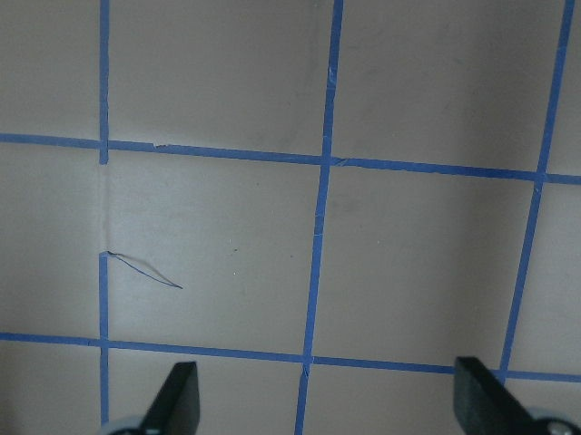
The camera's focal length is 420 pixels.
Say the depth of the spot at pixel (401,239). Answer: 48.0 centimetres
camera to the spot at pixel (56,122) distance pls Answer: 46.0 centimetres
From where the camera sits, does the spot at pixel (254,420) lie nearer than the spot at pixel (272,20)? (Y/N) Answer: N
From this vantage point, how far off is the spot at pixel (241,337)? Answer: 50.5 centimetres
